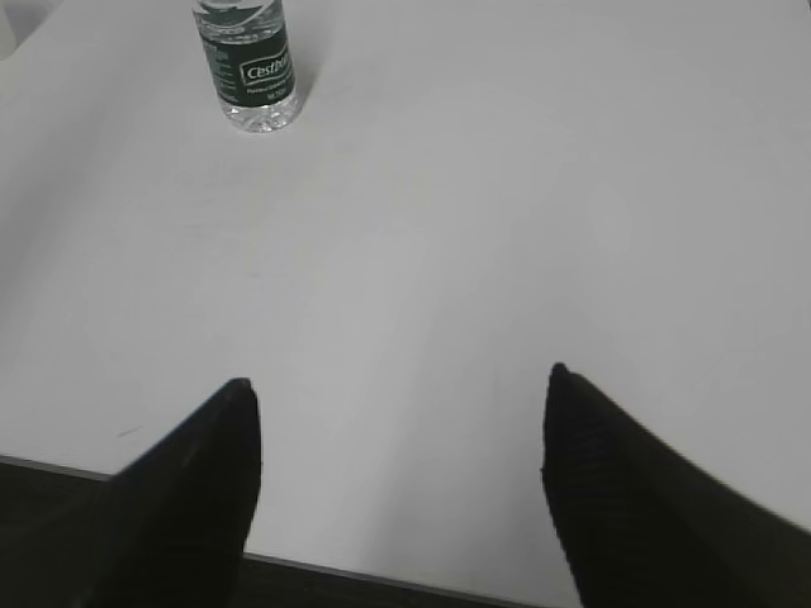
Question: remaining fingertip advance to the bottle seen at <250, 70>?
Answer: Still 36.6 cm.

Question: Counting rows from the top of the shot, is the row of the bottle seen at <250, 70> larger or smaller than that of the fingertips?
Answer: The row number is smaller for the bottle seen at <250, 70>.

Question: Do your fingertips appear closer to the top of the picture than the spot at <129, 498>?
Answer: Yep.

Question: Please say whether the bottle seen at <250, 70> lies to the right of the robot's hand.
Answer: nope

